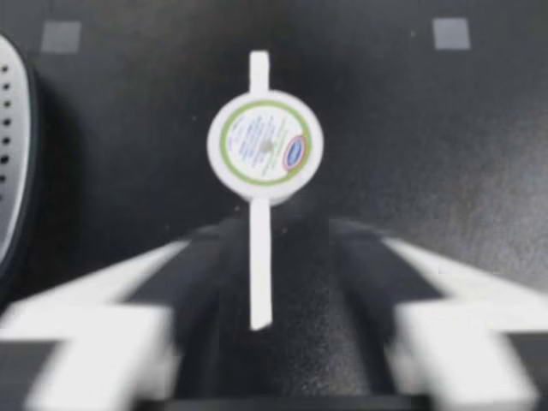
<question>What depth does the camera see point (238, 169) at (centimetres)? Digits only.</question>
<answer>23.7</answer>
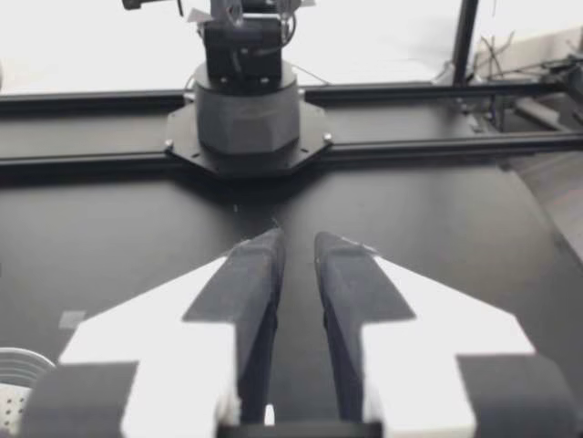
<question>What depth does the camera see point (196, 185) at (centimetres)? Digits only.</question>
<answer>65.1</answer>
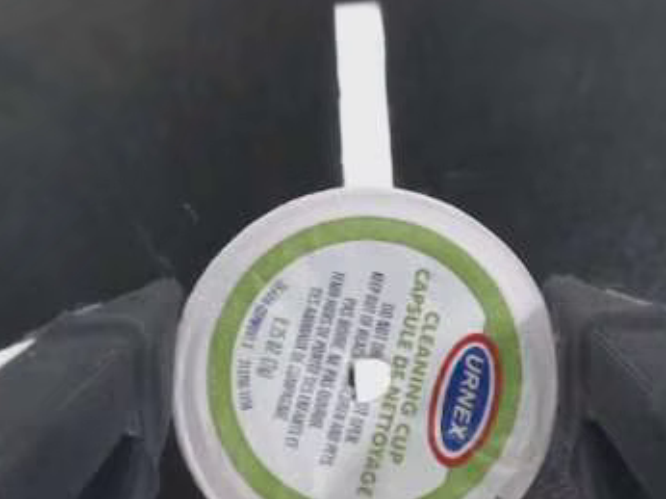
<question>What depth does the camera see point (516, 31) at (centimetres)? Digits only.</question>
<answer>23.4</answer>
